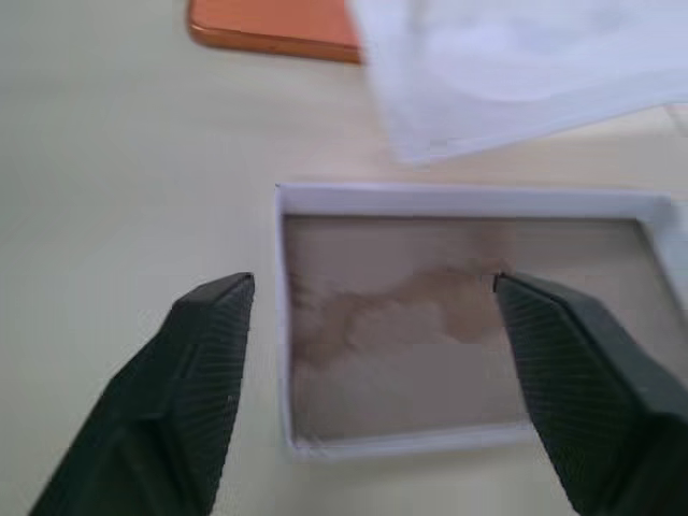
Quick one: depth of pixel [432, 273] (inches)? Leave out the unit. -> 7.1
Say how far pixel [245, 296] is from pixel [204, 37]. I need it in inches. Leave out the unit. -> 7.0
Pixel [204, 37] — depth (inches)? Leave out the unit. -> 8.5
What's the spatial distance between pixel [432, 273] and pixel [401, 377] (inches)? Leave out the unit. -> 1.8
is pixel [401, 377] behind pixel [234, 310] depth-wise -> Yes.
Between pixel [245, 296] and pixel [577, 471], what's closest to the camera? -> pixel [577, 471]
